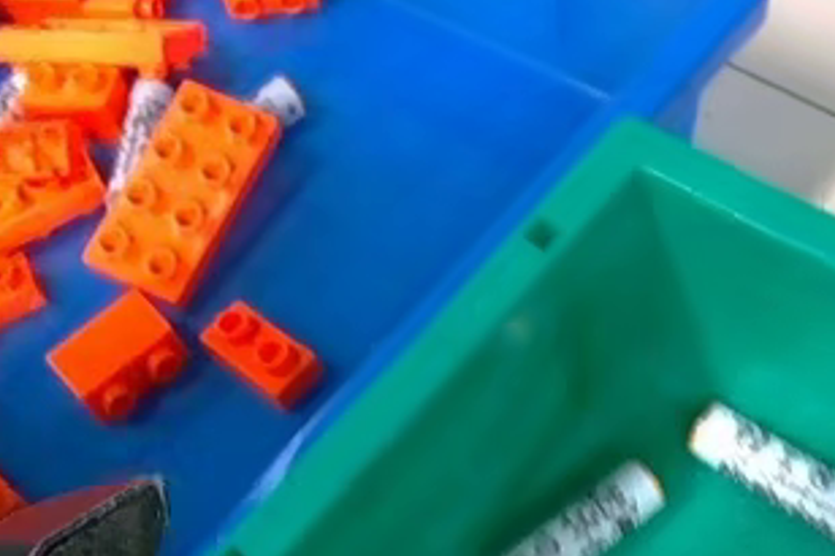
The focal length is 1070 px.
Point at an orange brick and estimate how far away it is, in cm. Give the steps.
Location: (126, 353)
Edges: (77, 394), (163, 320)
Size in pixels = sqrt((163 - 77)**2 + (394 - 320)**2) = 113 px
Real size ~ 2.9 cm
Distance = focal length * real size / size in pixels = 1070 * 2.9 / 113 = 27.5 cm
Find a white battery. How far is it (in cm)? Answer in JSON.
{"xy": [559, 549], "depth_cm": 23.6}
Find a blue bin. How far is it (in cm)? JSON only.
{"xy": [516, 6], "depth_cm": 29.8}
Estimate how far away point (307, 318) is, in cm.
28.2
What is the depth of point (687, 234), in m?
0.211
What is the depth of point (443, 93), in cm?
31.0
